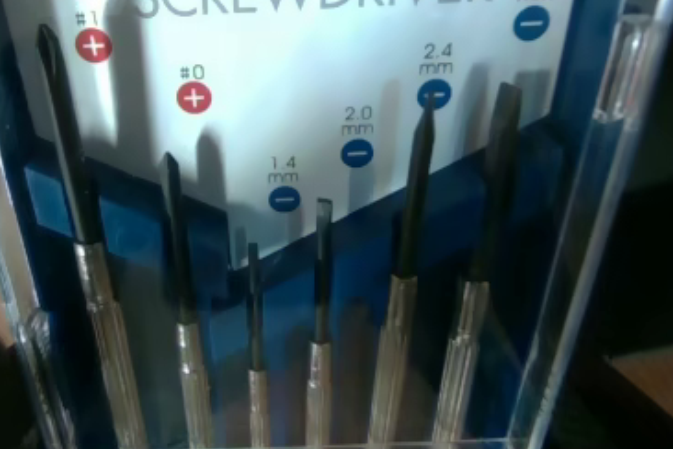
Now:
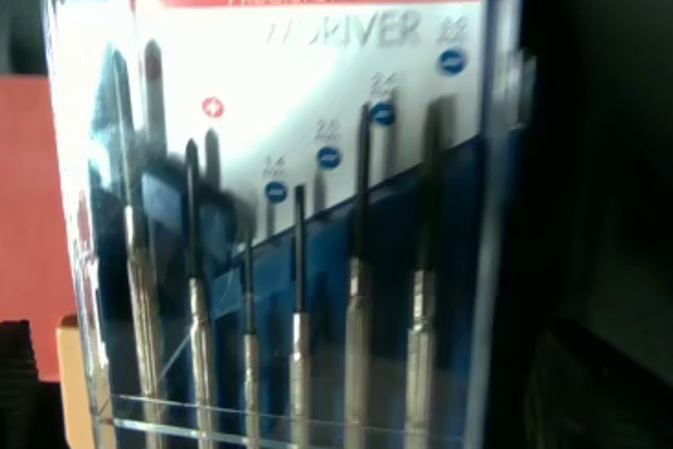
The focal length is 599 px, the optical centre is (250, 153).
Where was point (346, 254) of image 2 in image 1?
moved
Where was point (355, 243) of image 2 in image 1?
moved
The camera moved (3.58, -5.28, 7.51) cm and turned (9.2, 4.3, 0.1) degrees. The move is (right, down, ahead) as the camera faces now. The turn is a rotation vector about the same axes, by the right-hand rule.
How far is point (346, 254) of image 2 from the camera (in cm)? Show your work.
Same point in image 1: it moved, so can't triangulate
Estimated depth ≈ 8.9 cm
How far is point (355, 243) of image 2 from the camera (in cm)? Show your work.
Same point in image 1: it moved, so can't triangulate
Estimated depth ≈ 8.9 cm
